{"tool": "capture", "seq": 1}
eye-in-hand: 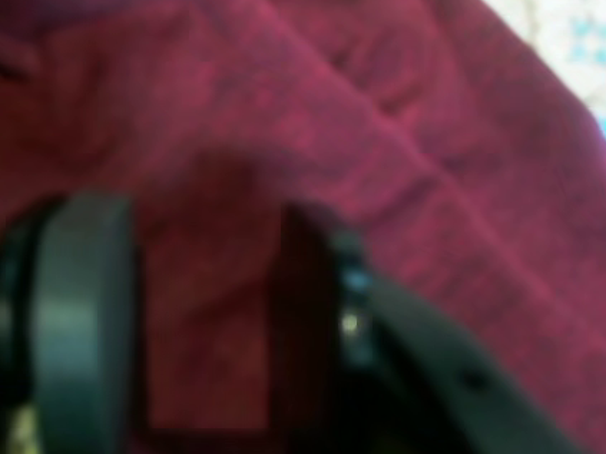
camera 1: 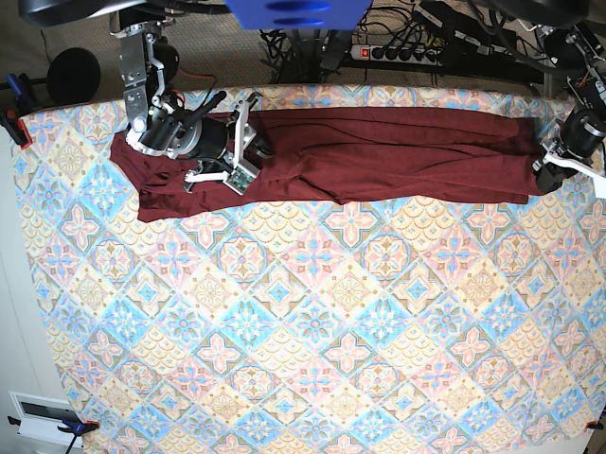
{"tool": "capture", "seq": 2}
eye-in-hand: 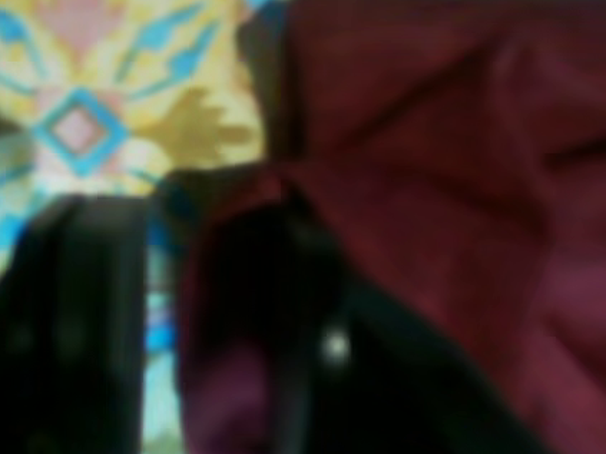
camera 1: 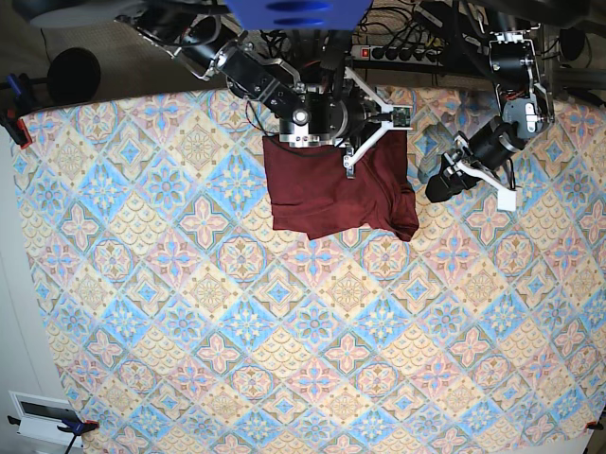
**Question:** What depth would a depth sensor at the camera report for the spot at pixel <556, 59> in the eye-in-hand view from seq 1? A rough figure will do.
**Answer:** 19 cm

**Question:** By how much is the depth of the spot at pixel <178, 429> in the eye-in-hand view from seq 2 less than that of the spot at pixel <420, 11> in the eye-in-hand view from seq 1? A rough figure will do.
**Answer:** 4 cm

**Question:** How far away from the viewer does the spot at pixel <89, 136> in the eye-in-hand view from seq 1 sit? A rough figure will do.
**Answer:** 15 cm

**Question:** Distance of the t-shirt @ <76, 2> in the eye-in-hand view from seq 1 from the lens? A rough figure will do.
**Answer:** 15 cm

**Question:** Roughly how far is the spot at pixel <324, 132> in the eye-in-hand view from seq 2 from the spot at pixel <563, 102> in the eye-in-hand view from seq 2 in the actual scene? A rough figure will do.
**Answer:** 4 cm

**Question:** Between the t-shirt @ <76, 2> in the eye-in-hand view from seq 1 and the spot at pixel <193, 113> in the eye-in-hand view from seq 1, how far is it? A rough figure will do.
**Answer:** 3 cm

